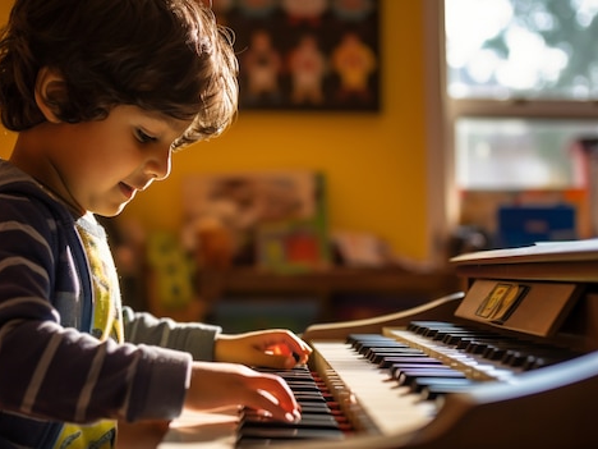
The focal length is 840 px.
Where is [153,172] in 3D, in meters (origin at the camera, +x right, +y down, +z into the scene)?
(-0.20, -0.07, 1.15)

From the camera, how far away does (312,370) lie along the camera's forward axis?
4.36 ft

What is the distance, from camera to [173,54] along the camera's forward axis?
3.66ft

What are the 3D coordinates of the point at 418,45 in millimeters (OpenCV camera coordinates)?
(605, -907, 4267)

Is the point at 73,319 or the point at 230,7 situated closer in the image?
the point at 73,319

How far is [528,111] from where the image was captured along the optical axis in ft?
14.5

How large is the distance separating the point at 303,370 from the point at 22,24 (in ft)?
2.10

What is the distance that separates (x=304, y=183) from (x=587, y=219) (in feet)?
4.63

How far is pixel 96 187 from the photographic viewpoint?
1.13 metres

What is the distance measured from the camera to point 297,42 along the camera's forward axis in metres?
4.16

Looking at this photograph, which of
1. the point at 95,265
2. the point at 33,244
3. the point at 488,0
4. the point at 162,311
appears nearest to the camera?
the point at 33,244

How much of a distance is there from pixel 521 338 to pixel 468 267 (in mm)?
397

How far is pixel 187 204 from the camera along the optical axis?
4.04 meters

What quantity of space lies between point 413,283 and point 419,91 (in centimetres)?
99

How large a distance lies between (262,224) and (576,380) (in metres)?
3.42

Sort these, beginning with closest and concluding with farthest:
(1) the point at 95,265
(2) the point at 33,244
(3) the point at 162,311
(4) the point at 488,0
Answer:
1. (2) the point at 33,244
2. (1) the point at 95,265
3. (3) the point at 162,311
4. (4) the point at 488,0

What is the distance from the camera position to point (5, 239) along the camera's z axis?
91 cm

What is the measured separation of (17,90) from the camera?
1200mm

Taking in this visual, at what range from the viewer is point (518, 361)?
919 mm

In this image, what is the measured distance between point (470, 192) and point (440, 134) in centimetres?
34

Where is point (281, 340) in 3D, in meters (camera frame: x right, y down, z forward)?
(-0.03, 0.18, 1.28)

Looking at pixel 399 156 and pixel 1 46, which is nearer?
pixel 1 46

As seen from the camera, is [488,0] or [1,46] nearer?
[1,46]
